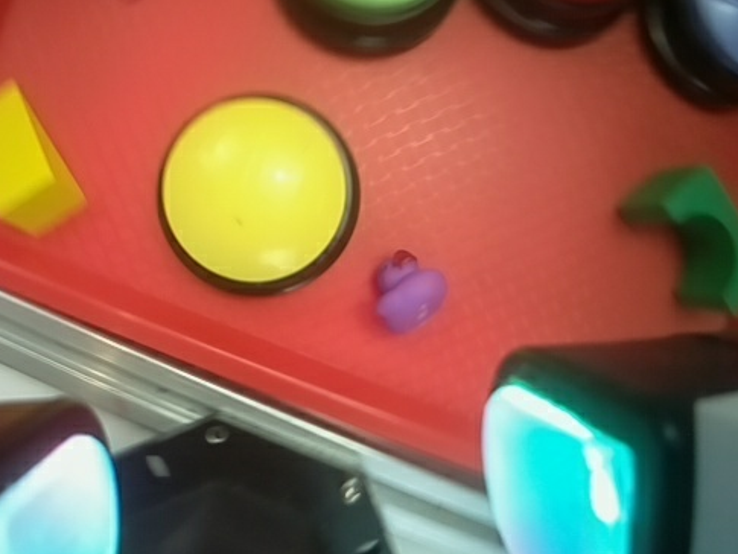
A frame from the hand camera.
If the yellow button seen at [259, 192] and the purple toy were each laid flat in a case, which would need the shorter case, the purple toy or the yellow button seen at [259, 192]?
A: the yellow button B: the purple toy
=> B: the purple toy
Is it wrong to say the purple toy isn't to the right of the yellow button seen at [259, 192]?
A: yes B: no
=> A: yes
If you resized a life-size image of the purple toy to match the actual dimensions of the yellow button seen at [259, 192], would you be shrinking it?
A: yes B: no
=> B: no
Suppose a hand passes sideways just in front of the lens, blocking the purple toy earlier than the yellow button seen at [259, 192]. From which side, right or left, did it enter?
A: left B: right
=> B: right
Compared with the purple toy, does the yellow button seen at [259, 192] have more room between it and the photo's bottom edge?
A: no B: yes
=> B: yes
